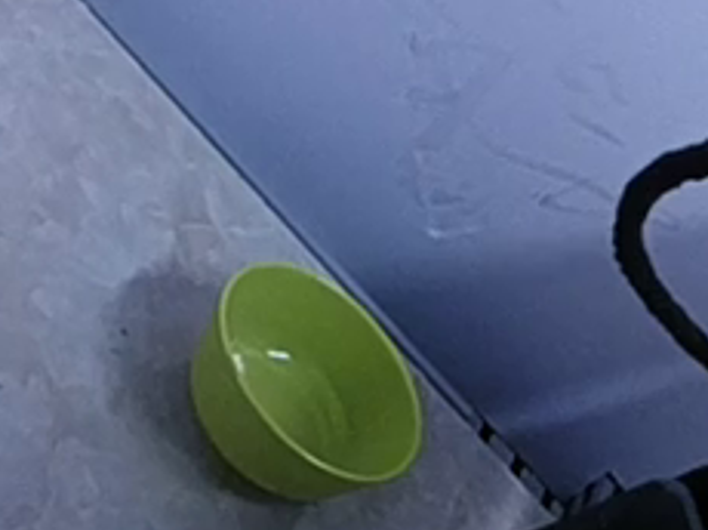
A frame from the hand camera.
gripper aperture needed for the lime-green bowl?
I'd estimate 10.7cm.
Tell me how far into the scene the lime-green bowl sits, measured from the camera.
Maybe 51.4cm.
